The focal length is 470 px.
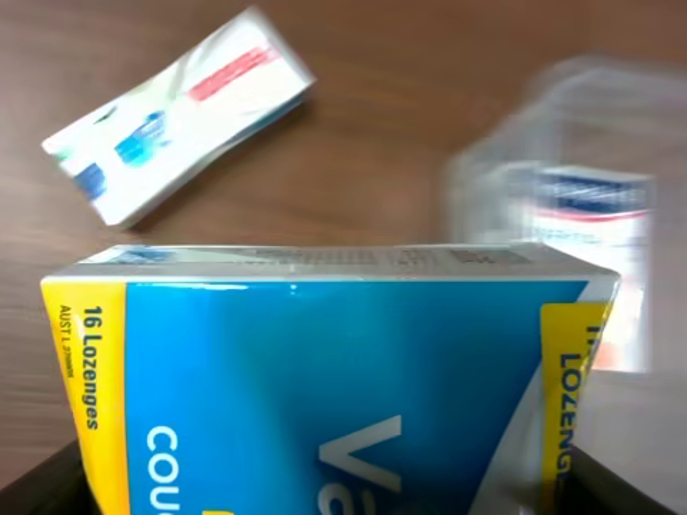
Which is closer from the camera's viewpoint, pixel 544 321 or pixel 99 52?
pixel 544 321

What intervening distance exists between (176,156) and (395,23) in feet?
0.515

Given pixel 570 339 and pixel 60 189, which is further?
pixel 60 189

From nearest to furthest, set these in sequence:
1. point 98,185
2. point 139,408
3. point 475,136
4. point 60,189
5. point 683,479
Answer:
point 139,408 → point 98,185 → point 60,189 → point 475,136 → point 683,479

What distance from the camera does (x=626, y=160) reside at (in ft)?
1.038

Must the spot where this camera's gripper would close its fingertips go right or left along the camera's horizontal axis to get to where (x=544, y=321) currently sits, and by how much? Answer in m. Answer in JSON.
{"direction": "right", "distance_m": 0.032}

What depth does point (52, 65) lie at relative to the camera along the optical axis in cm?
23.1

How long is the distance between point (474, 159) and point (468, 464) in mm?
247

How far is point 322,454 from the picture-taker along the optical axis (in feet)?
0.212

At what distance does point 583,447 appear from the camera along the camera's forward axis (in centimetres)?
29.8

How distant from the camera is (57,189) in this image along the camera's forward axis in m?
0.229

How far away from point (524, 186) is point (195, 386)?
223mm

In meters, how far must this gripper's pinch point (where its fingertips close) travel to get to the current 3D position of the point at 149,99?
0.181

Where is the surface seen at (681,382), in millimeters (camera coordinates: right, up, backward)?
(229, -85, -320)

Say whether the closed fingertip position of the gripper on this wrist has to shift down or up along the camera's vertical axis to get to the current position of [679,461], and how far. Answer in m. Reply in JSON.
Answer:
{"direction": "down", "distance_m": 0.103}

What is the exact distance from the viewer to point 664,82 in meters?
0.328

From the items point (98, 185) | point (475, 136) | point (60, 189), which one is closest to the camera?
point (98, 185)

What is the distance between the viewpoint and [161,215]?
0.789 feet

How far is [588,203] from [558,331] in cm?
21.3

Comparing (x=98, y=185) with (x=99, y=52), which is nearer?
(x=98, y=185)

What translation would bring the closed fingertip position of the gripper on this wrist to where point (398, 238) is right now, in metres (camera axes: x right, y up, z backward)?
(0.037, 0.045, -0.178)

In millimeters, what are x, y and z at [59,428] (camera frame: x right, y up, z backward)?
(-141, -85, -224)

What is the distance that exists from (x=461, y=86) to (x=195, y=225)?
181 mm

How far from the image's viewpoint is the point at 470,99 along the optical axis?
28.9 cm

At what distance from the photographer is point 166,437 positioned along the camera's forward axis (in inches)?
2.50

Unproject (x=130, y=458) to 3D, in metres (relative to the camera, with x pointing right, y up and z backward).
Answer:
(-0.030, -0.028, -0.064)

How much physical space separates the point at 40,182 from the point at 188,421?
21.9 cm
